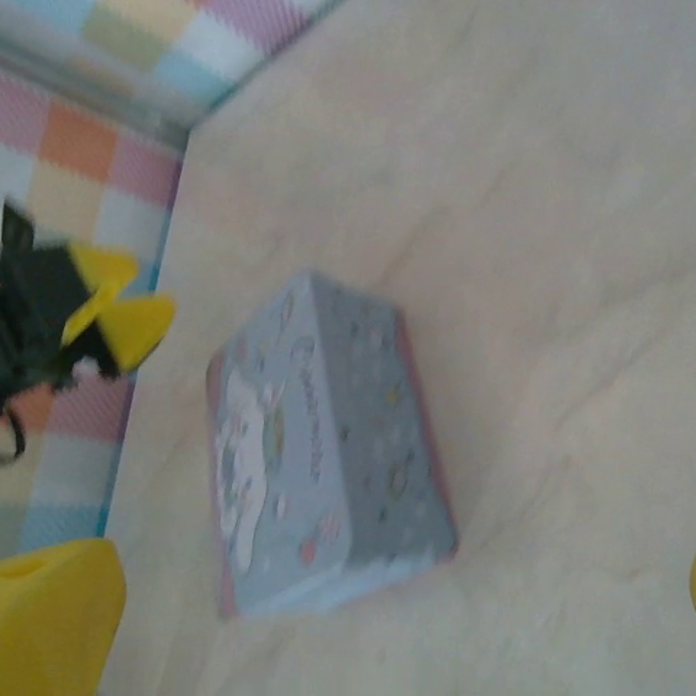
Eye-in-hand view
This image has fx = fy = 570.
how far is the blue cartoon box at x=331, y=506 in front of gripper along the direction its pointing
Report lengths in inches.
5.5 in forward.
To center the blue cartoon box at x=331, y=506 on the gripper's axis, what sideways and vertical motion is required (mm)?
The gripper should go 33 mm to the left and 111 mm down.
